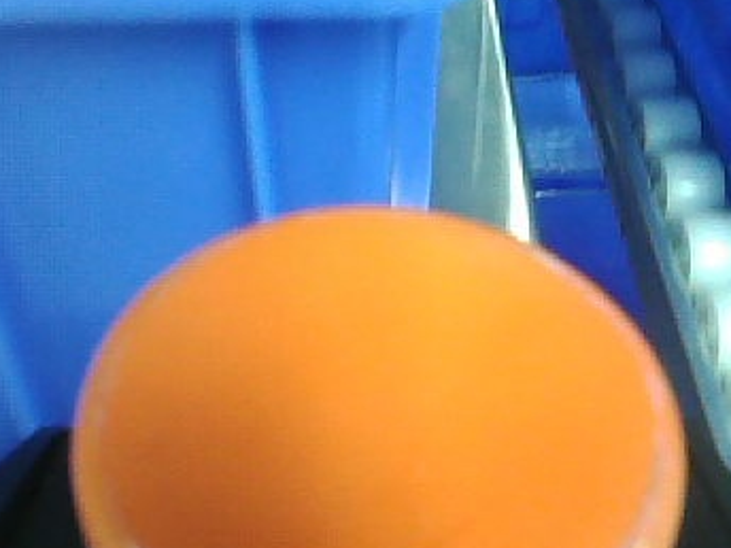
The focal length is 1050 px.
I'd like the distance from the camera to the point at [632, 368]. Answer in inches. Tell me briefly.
Along the camera's viewing axis, the point at [632, 368] is 3.3 in out.

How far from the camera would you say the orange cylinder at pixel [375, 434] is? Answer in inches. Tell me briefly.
The range from the camera to the orange cylinder at pixel [375, 434] is 3.1 in.

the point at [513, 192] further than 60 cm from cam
nope

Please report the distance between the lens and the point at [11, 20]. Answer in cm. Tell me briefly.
From where the picture was taken, the point at [11, 20] is about 17.5 cm away.

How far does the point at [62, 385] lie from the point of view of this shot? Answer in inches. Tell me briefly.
The range from the camera to the point at [62, 385] is 10.1 in.

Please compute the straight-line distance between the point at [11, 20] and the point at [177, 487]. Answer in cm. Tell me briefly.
Going straight from the point at [11, 20] to the point at [177, 487] covers 12.4 cm.

